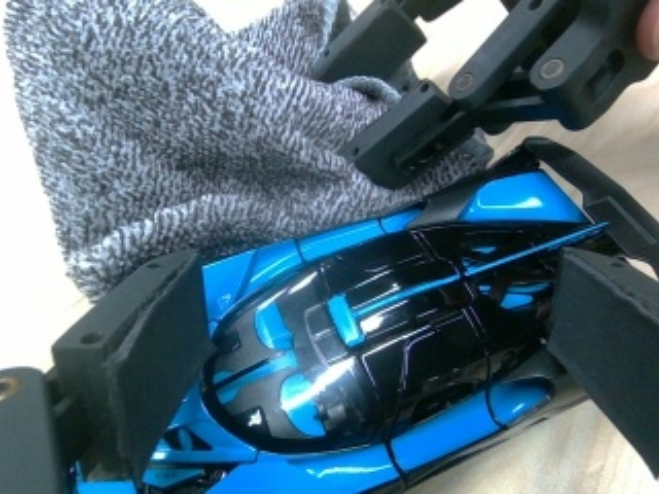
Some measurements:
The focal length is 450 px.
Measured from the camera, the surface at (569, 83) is 9.4 cm away.
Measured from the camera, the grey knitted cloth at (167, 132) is 10.9 cm away.
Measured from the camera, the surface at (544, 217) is 12.2 cm away.
